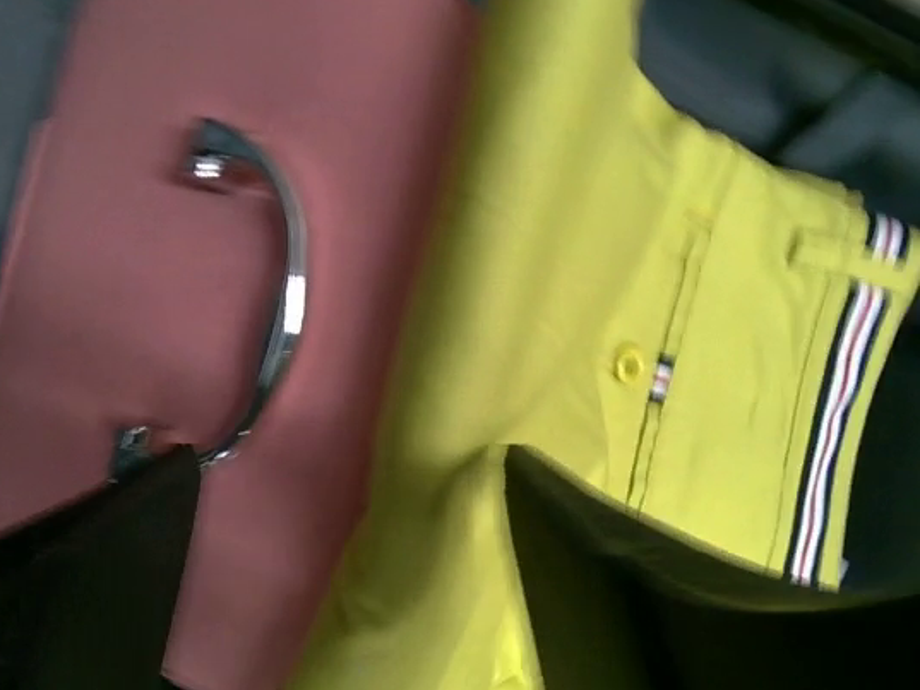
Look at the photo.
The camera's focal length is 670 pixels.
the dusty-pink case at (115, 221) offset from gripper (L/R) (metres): 0.06 left
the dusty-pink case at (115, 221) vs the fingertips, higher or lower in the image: higher
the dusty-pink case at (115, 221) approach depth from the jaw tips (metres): 0.07
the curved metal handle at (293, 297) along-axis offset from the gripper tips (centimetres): 4
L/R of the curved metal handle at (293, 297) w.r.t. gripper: left
